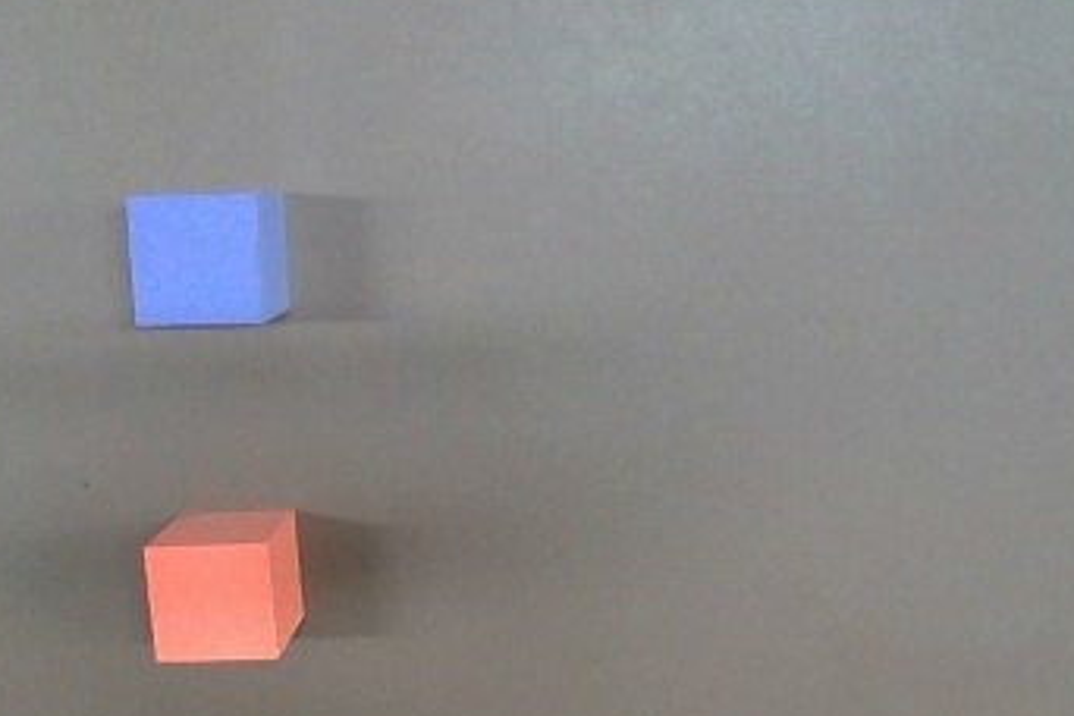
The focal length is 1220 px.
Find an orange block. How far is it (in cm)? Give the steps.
Position in the image: (221, 566)
Opposite edges: (224, 513), (224, 661)
Apparent span = 661 - 513 = 148 px
Actual span ~ 7.6 cm
Distance from the camera = focal length * actual span / apparent span = 1220 * 7.6 / 148 = 62.6 cm
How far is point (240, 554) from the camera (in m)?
0.592
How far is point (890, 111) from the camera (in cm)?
59.2
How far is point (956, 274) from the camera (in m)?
0.607
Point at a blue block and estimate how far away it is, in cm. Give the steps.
Position in the image: (208, 252)
Opposite edges: (206, 197), (210, 326)
Apparent span = sqrt((210 - 206)**2 + (326 - 197)**2) = 129 px
Actual span ~ 5.9 cm
Distance from the camera = focal length * actual span / apparent span = 1220 * 5.9 / 129 = 55.8 cm
